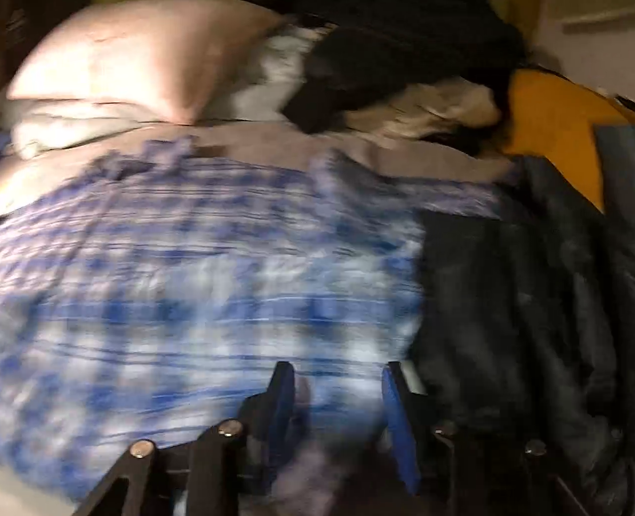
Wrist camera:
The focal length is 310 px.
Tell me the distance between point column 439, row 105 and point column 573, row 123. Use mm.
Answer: 274 mm.
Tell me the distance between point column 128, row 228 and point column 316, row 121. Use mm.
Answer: 359 mm.
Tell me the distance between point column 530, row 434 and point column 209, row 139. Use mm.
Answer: 538 mm.
